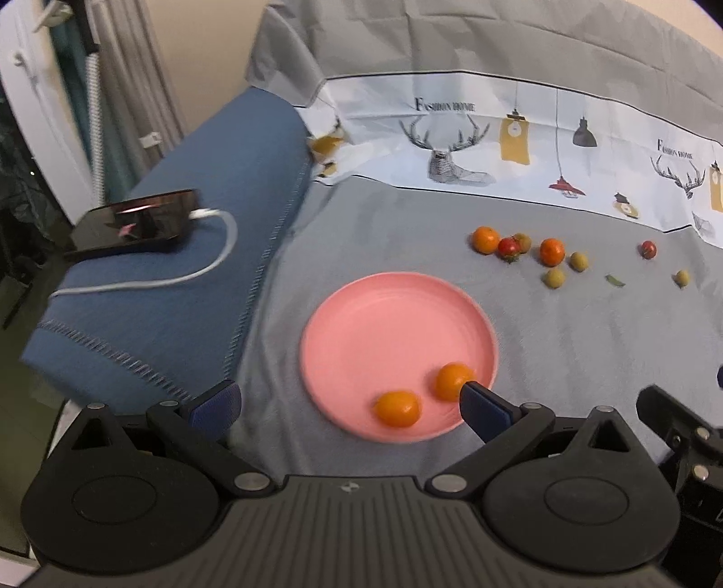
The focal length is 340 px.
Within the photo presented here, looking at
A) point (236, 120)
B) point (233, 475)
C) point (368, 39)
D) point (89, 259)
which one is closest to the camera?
point (233, 475)

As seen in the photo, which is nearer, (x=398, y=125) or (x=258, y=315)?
(x=258, y=315)

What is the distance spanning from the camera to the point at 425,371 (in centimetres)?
33.7

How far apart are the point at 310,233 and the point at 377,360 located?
216 millimetres

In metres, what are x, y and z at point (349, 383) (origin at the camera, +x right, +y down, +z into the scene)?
(-0.004, 0.082, 0.334)

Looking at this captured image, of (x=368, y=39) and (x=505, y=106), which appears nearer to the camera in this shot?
(x=368, y=39)

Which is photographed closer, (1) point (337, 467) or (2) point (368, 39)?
(1) point (337, 467)

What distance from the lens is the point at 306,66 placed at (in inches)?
20.76

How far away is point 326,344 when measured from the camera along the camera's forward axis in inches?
14.09

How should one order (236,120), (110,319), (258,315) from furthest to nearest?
(236,120) > (258,315) > (110,319)

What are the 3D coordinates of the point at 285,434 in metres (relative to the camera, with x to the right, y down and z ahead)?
(-0.064, 0.124, 0.295)

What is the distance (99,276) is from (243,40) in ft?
2.637

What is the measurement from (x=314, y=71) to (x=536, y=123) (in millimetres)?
462

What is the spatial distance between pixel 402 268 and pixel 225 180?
0.253 metres

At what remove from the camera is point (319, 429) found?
302 mm

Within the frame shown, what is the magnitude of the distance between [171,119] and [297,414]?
3.166 feet

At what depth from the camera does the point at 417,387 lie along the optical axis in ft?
1.072

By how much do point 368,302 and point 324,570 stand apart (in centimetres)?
35.8

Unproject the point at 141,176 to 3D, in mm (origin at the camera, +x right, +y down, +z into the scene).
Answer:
(-550, -328, 706)

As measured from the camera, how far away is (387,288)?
398 millimetres

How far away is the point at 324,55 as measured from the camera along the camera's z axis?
527 millimetres

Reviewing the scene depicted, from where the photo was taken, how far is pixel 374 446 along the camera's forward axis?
29.5cm

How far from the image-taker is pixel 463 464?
0.217 ft
